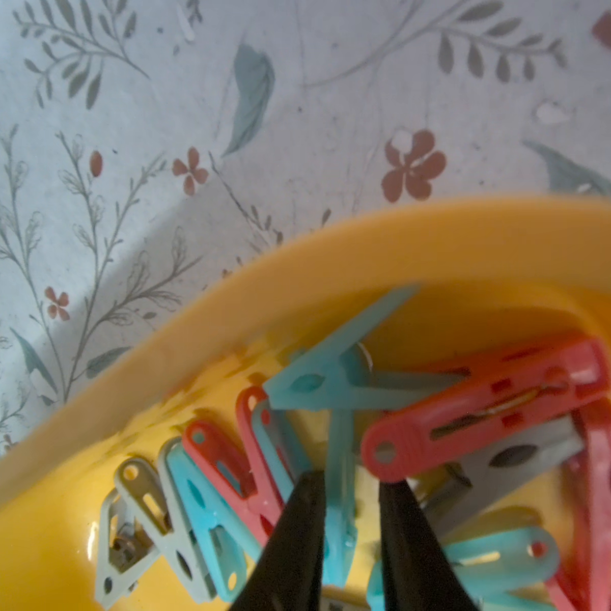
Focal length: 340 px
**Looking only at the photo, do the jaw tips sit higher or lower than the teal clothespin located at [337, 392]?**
In the photo, the jaw tips appear lower than the teal clothespin located at [337, 392].

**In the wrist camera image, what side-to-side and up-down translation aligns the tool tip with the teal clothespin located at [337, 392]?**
You point straight at the teal clothespin located at [337, 392] after moving 0.4 cm left and 2.6 cm up.

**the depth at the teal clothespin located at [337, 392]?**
In this image, the depth of the teal clothespin located at [337, 392] is roughly 9.2 cm.

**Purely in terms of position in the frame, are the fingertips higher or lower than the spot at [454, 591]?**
In the frame, the fingertips appear higher than the spot at [454, 591].

